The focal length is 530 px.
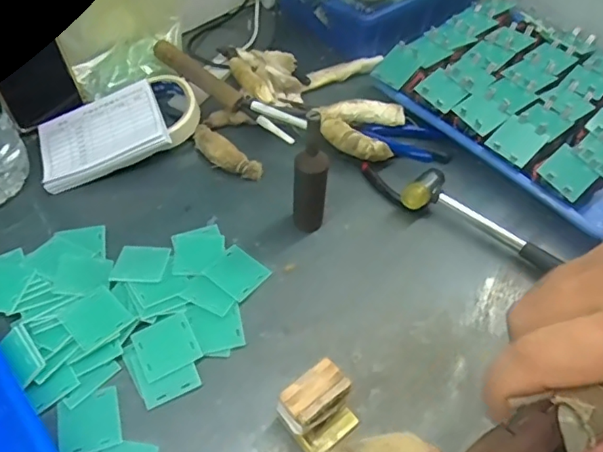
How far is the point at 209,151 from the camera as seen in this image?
559 millimetres

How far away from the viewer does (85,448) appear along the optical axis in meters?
0.398

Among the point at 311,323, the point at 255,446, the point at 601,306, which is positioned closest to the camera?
the point at 601,306

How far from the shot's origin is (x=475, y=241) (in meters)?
0.533

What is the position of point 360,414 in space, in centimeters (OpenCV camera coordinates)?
(4.7, 14.9, 42.1)

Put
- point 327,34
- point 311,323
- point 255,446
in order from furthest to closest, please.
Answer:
point 327,34 > point 311,323 > point 255,446

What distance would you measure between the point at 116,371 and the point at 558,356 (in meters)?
0.348

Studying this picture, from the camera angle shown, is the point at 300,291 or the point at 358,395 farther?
the point at 300,291

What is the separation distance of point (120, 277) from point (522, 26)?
0.560 meters

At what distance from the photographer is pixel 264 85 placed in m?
0.578

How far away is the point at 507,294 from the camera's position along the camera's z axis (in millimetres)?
489

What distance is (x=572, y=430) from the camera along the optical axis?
18.7cm

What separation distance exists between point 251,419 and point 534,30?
558mm

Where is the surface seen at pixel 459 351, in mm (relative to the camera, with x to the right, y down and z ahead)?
(135, 108, 456)

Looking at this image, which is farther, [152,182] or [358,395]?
[152,182]

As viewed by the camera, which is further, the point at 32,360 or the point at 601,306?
the point at 32,360

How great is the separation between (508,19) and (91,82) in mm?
517

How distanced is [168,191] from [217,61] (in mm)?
200

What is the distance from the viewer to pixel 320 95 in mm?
703

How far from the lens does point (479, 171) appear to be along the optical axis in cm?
56.5

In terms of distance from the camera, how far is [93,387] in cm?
42.5

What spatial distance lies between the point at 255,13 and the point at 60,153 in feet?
1.095

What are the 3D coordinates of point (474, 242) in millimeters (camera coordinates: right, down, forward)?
(173, 17, 531)
